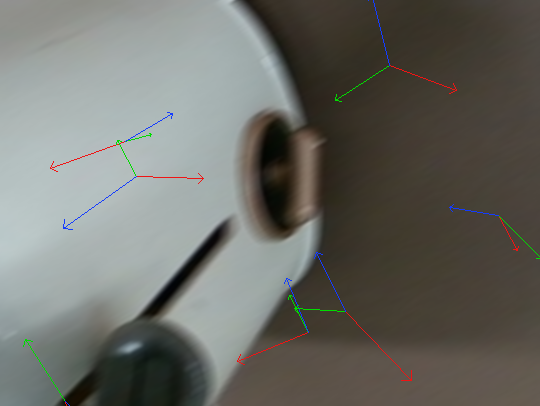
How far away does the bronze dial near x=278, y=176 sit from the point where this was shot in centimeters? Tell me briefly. Maybe 24.4 centimeters.
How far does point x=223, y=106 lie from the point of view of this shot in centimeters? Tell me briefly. It's 22.9 centimeters away.
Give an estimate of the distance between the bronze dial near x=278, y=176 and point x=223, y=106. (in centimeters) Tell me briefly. About 3.0 centimeters, straight-line.
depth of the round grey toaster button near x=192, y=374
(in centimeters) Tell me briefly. Its depth is about 15.3 centimeters.
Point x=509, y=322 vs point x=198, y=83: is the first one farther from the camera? Yes
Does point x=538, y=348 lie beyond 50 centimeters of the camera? No
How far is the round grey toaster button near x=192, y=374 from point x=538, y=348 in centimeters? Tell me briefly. Approximately 17.7 centimeters.
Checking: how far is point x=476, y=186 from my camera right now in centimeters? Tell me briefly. Around 27.0 centimeters.
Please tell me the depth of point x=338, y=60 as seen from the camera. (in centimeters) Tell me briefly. Approximately 26.6 centimeters.
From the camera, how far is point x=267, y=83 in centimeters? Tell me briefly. Roughly 25.0 centimeters.
